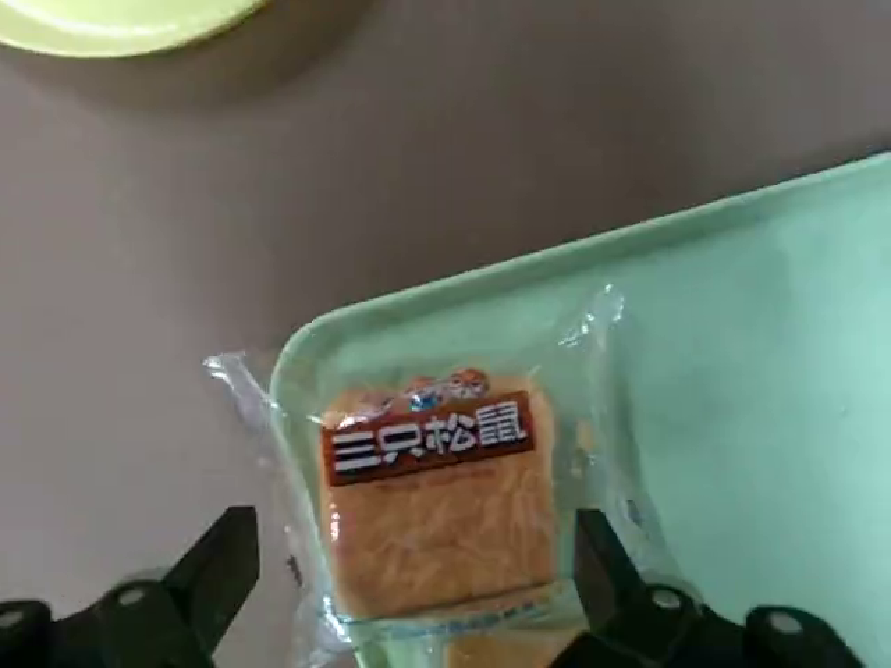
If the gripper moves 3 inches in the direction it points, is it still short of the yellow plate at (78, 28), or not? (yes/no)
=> no
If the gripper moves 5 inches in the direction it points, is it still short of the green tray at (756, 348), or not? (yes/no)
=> no
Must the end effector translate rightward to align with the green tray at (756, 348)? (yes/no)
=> yes
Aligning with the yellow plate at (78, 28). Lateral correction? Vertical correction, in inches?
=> left: 4.5 inches / up: 5.9 inches
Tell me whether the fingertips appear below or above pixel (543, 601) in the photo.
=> above
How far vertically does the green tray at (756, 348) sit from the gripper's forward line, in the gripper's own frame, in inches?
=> up: 1.6 inches
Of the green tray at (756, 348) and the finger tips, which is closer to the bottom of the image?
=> the finger tips
